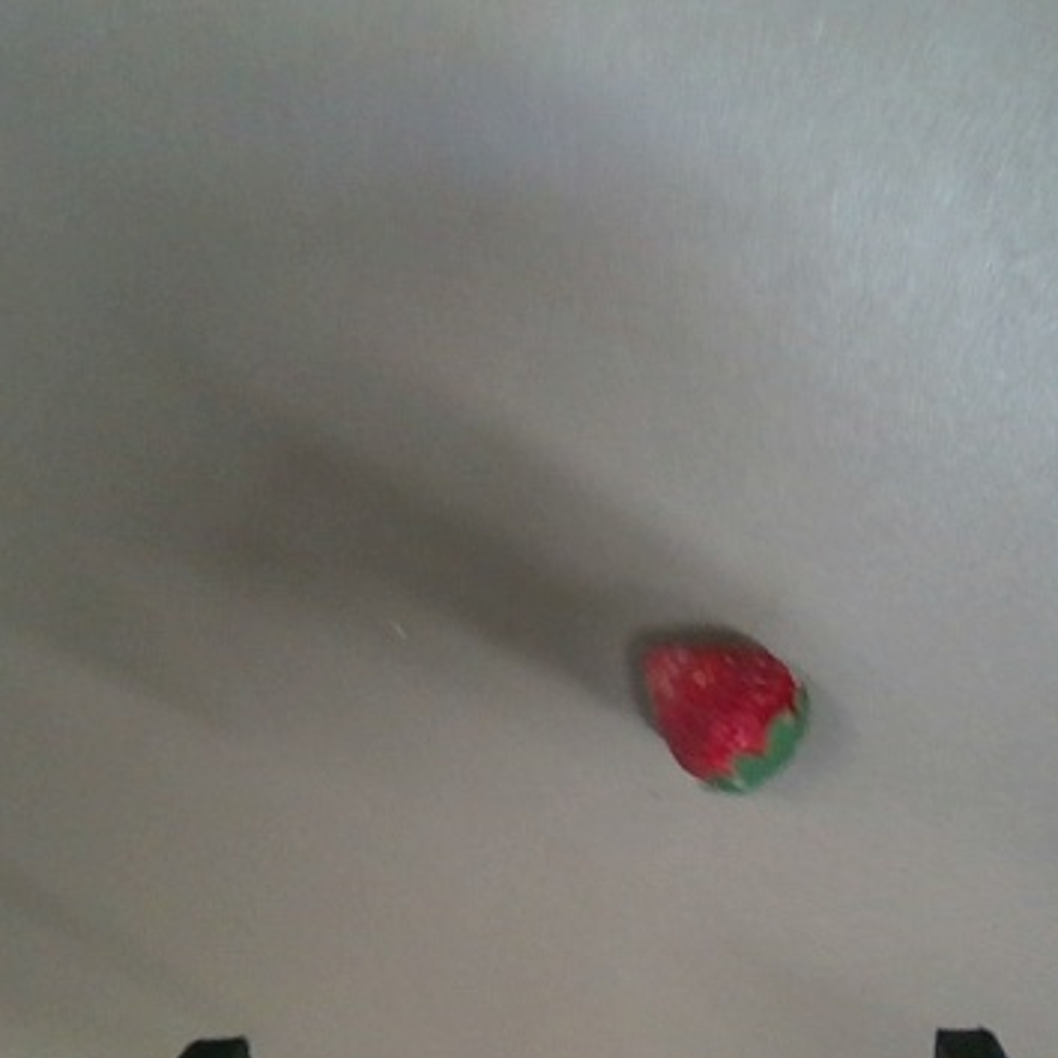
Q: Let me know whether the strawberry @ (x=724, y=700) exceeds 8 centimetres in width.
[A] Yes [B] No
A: B
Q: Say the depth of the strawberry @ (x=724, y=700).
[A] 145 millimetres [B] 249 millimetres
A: B
